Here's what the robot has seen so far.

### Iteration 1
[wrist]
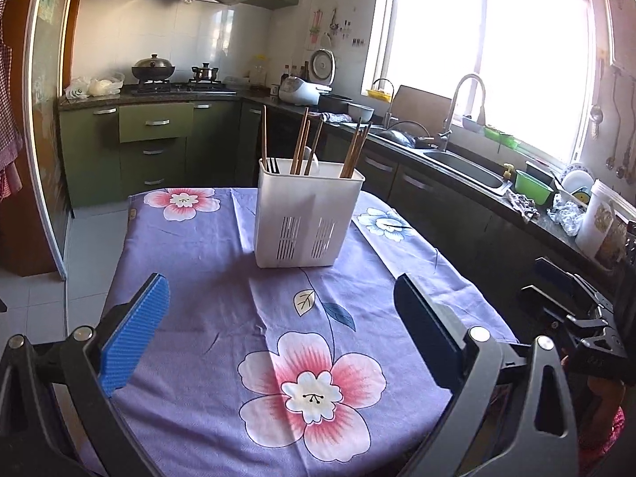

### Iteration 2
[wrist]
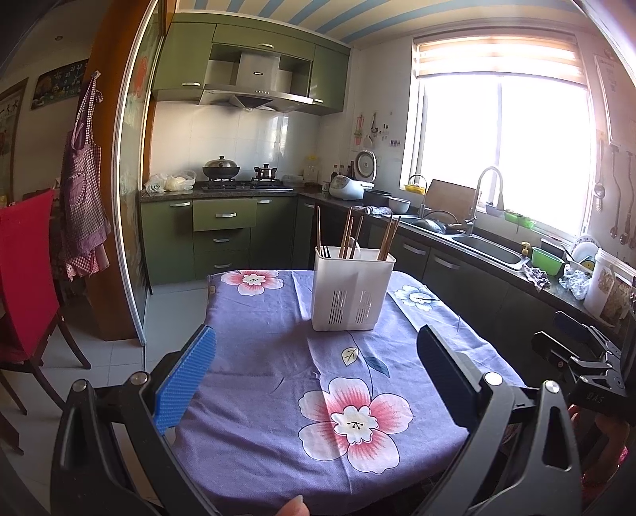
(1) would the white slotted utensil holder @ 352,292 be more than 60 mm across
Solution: Yes.
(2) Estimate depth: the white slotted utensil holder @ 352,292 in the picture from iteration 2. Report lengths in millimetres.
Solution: 442
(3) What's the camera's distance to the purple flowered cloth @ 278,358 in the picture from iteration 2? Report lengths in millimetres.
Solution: 389
